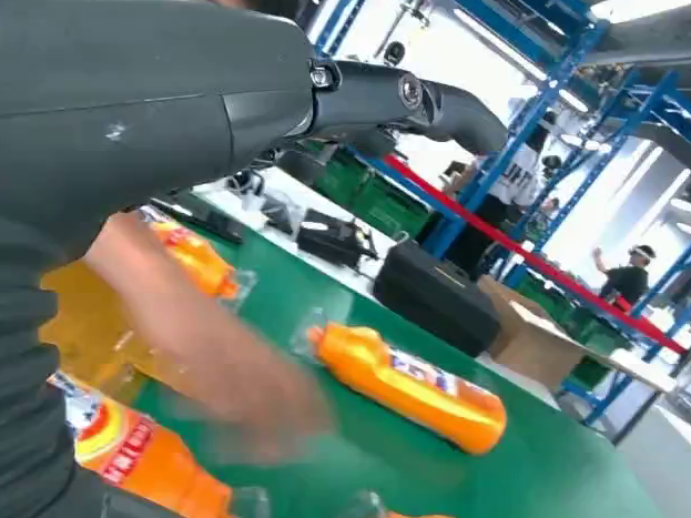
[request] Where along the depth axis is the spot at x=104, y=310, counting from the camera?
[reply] About 18.6in
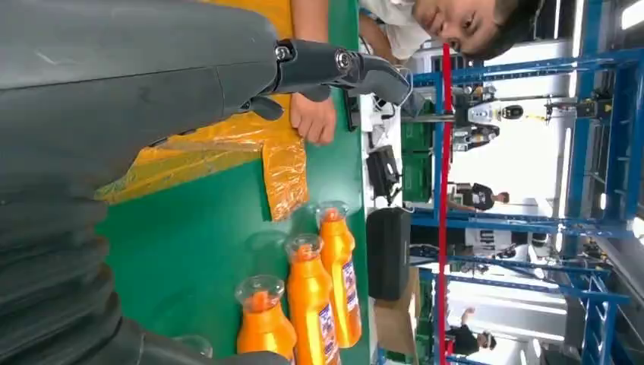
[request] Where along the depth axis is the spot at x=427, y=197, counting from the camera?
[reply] About 96.4in
